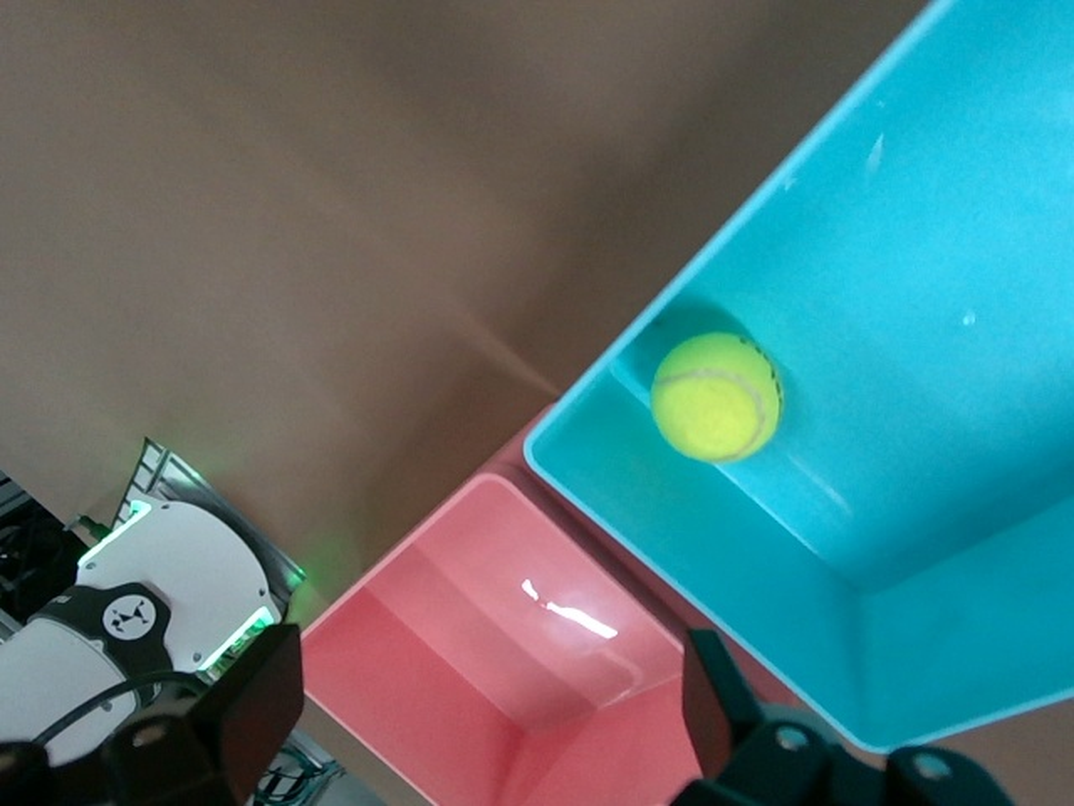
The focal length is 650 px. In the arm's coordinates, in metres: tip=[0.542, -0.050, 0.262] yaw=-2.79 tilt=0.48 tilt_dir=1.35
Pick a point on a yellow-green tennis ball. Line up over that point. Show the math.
Yellow-green tennis ball: at (717, 395)
Where the gripper would land: (636, 299)
Error right in the picture ≈ 0.049 m
Error up in the picture ≈ -0.019 m
Picture right, in the arm's axes = (cos(yaw), sin(yaw)) = (cos(-2.79), sin(-2.79)) = (-0.939, -0.344)
Picture up, in the arm's axes = (-sin(yaw), cos(yaw)) = (0.344, -0.939)
Move = error right × picture right + error up × picture up = 0.049 × (-0.939, -0.344) + (-0.019) × (0.344, -0.939) = (-0.053, 0.001) m
Target = tip + move = (0.542, -0.050) + (-0.053, 0.001) = (0.489, -0.049) m
Length of the move = √((-0.053)² + 0.001²) = 0.053 m
Lined up before moving (within 0.02 m)? 0.053 ≥ 0.02, so no
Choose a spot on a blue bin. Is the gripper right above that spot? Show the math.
Blue bin: at (885, 554)
Where the gripper would land: (636, 299)
Error right in the picture ≈ 0.157 m
Error up in the picture ≈ -0.128 m
Picture right, in the arm's axes = (cos(yaw), sin(yaw)) = (cos(-2.79), sin(-2.79)) = (-0.939, -0.344)
Picture up, in the arm's axes = (-sin(yaw), cos(yaw)) = (0.344, -0.939)
Move = error right × picture right + error up × picture up = 0.157 × (-0.939, -0.344) + (-0.128) × (0.344, -0.939) = (-0.191, 0.066) m
Target = tip + move = (0.542, -0.050) + (-0.191, 0.066) = (0.351, 0.016) m
Length of the move = √((-0.191)² + 0.066²) = 0.202 m
Lined up (within 0.02 m)? 0.202 ≥ 0.02, so no
